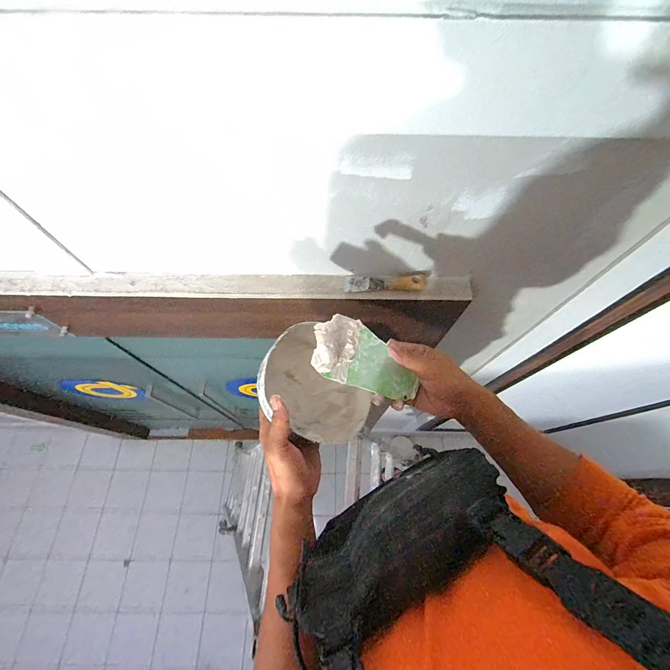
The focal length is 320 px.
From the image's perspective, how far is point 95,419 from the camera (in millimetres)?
2153

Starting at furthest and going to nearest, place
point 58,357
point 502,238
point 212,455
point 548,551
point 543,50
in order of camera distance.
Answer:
point 212,455 > point 58,357 > point 502,238 > point 543,50 > point 548,551

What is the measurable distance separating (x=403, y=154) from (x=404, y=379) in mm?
287

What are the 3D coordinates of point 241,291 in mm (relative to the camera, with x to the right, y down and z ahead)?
(-180, -85, 613)

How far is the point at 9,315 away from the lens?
0.650 m

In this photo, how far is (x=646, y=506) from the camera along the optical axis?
1.081ft

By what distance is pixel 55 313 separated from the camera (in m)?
0.722

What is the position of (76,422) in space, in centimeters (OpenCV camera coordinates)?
(-166.0, 55.7, 203.3)

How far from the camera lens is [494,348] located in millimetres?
936

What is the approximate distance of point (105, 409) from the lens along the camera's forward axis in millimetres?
2115

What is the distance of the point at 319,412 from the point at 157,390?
144.3cm

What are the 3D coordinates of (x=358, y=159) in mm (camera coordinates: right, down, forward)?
(31, -228, 410)

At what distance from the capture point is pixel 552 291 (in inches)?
28.11

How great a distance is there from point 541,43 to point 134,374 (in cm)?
176.9

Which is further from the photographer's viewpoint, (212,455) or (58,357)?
(212,455)

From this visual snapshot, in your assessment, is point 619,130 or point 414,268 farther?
point 414,268

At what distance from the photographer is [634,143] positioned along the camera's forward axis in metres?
0.403

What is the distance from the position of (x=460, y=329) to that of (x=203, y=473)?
7.229ft

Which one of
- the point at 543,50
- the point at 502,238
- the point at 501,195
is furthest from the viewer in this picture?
the point at 502,238

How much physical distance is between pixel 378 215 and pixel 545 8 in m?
0.265

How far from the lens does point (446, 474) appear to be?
1.022 ft

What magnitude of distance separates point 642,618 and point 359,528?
0.659ft
